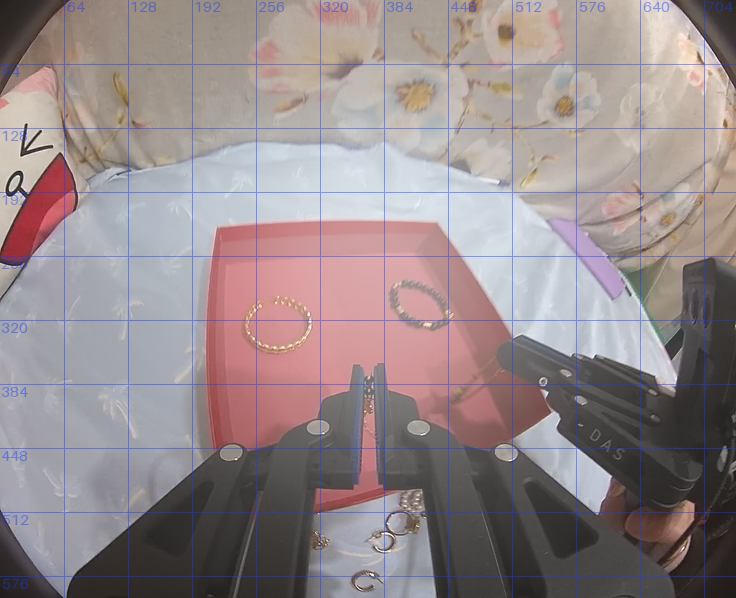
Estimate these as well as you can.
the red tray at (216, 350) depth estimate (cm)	18.1
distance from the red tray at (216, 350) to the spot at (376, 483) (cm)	14.9
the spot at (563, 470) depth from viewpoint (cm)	19.5
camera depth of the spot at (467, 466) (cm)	6.0
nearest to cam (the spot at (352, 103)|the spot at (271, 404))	spot at (271, 404)
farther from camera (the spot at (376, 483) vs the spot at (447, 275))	spot at (447, 275)
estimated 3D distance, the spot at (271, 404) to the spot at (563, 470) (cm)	28.4
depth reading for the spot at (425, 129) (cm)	43.4
